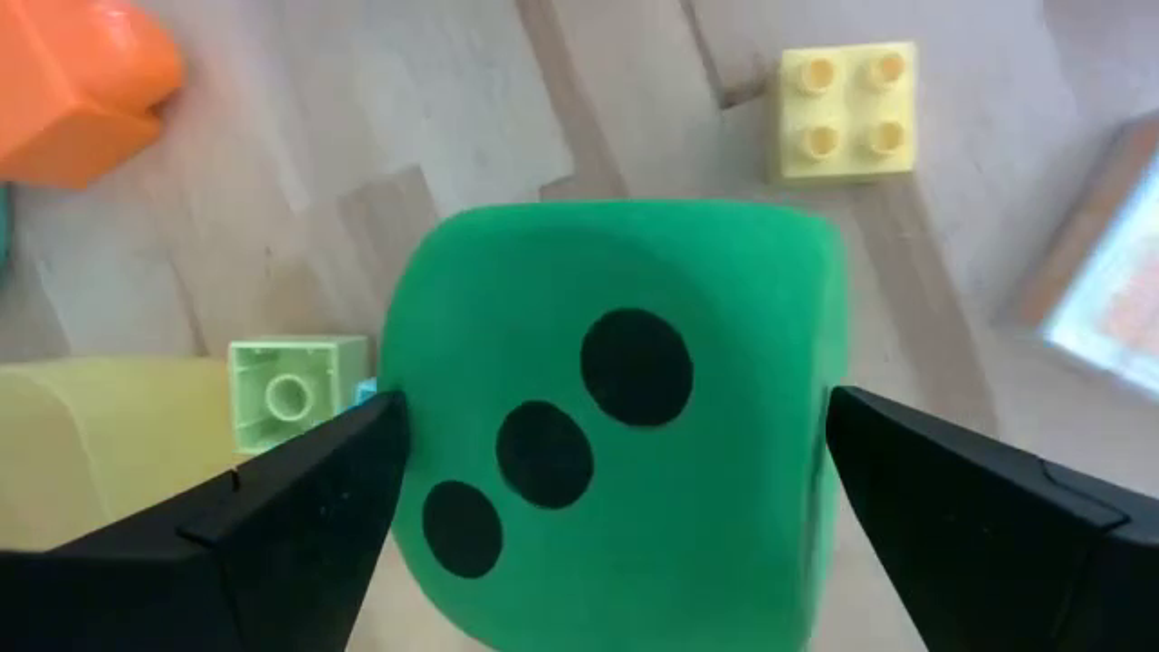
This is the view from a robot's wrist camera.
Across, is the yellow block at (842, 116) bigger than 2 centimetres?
Yep.
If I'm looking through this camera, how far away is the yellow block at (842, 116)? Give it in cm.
14.3 centimetres.
